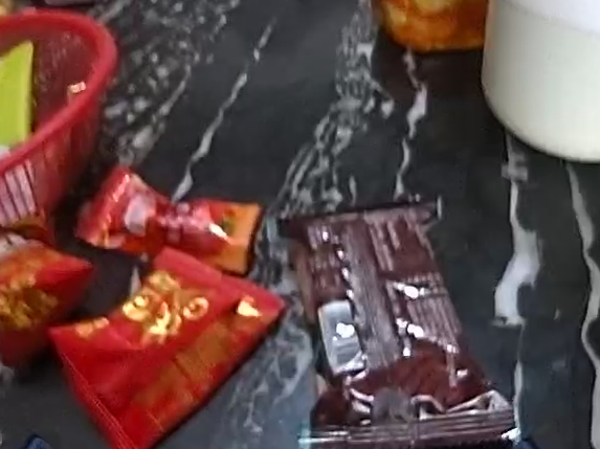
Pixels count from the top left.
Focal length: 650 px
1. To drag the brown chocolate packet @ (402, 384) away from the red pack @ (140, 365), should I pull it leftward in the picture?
No
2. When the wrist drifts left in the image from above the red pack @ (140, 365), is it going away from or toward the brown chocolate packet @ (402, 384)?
Away from
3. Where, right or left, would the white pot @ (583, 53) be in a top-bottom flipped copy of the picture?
Right
